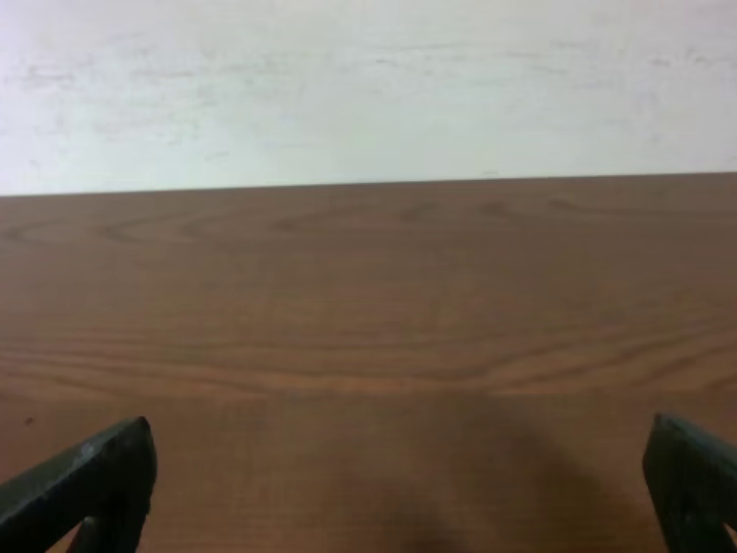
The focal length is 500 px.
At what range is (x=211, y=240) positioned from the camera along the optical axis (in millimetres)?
527

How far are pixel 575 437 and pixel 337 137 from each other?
422 millimetres

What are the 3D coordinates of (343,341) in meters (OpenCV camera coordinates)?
(-0.018, 0.049, 0.377)

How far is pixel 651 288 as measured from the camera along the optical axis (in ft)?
1.312

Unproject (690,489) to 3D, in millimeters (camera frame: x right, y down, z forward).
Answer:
(53, 35, 79)

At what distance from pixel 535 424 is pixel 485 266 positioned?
7.01 inches

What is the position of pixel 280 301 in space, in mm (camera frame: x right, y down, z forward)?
(-73, 21, 425)

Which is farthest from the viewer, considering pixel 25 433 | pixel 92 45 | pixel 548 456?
pixel 92 45

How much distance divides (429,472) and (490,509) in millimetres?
38

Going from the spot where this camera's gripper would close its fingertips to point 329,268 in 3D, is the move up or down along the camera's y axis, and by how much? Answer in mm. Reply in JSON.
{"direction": "up", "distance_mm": 42}

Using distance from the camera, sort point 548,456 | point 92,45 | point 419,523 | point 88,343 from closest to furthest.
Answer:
point 419,523, point 548,456, point 88,343, point 92,45

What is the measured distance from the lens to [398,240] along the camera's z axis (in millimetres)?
495

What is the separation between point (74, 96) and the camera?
0.584m

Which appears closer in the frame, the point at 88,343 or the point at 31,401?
the point at 31,401

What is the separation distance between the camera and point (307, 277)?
0.454 metres

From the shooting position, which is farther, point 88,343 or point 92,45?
point 92,45

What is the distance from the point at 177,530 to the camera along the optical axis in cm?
26.4

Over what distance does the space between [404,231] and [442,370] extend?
204 mm

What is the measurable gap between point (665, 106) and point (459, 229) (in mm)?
275

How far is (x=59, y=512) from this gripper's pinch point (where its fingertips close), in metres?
0.054

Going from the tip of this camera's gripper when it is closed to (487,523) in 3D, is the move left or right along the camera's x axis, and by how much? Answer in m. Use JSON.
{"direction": "right", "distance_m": 0.056}

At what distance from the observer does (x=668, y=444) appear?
8.5 cm

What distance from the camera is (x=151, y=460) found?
0.322ft

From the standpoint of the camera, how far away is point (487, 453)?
285mm

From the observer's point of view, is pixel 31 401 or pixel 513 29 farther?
pixel 513 29

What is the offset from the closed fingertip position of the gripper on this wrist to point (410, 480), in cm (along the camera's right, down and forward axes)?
(1.9, 7.8, 18.1)

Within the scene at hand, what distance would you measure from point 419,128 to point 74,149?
42.0 cm
